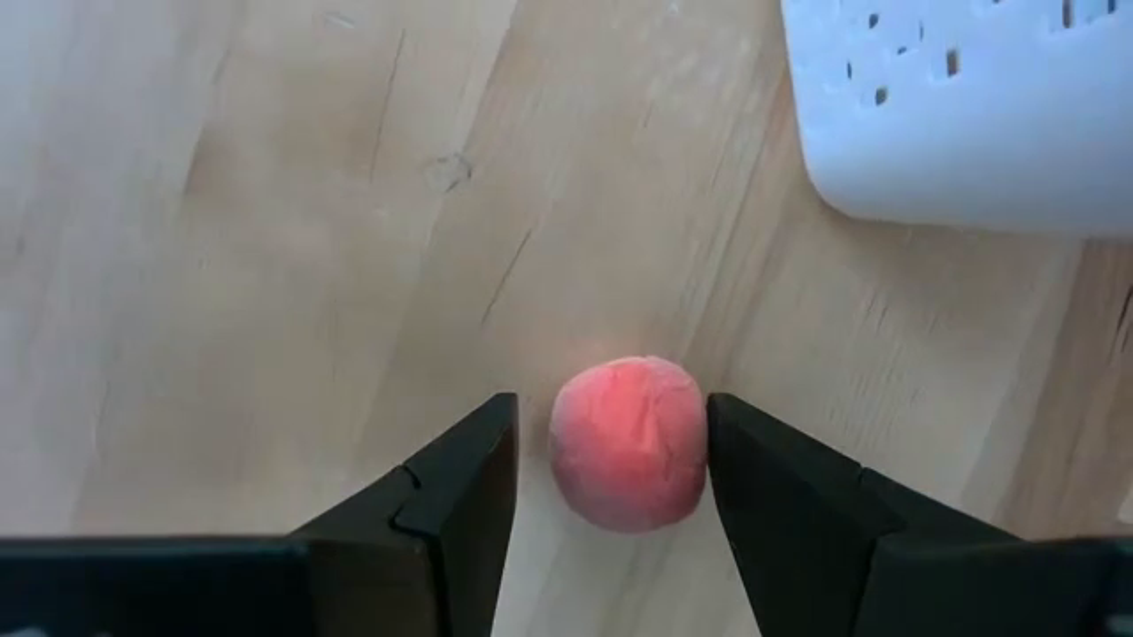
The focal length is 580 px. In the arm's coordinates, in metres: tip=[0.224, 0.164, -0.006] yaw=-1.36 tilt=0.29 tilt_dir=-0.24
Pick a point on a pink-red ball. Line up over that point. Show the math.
Pink-red ball: at (629, 445)
Going straight down, the gripper lands at: (623, 423)
Offset right in the picture ≈ 0.000 m
Offset up in the picture ≈ -0.001 m
Picture right, in the arm's axes = (cos(yaw), sin(yaw)) = (cos(-1.36), sin(-1.36)) = (0.209, -0.978)
Picture up, in the arm's axes = (-sin(yaw), cos(yaw)) = (0.978, 0.209)
Move = offset right × picture right + offset up × picture up = 0.000 × (0.209, -0.978) + (-0.001) × (0.978, 0.209) = (-0.001, 0.000) m
Target = tip + move = (0.224, 0.164) + (-0.001, 0.000) = (0.223, 0.164) m
Length of the move = √((-0.001)² + 0.000²) = 0.001 m
Already lined up (within 0.02 m)? 0.001 < 0.02, so yes
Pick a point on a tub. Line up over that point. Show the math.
Tub: at (956, 124)
Going straight down, the gripper lands at: (623, 423)
Offset right in the picture ≈ 0.035 m
Offset up in the picture ≈ 0.048 m
Picture right, in the arm's axes = (cos(yaw), sin(yaw)) = (cos(-1.36), sin(-1.36)) = (0.209, -0.978)
Picture up, in the arm's axes = (-sin(yaw), cos(yaw)) = (0.978, 0.209)
Move = offset right × picture right + offset up × picture up = 0.035 × (0.209, -0.978) + 0.048 × (0.978, 0.209) = (0.054, -0.024) m
Target = tip + move = (0.224, 0.164) + (0.054, -0.024) = (0.278, 0.140) m
Length of the move = √(0.054² + (-0.024)²) = 0.059 m
Already lined up (within 0.02 m)? 0.059 ≥ 0.02, so no
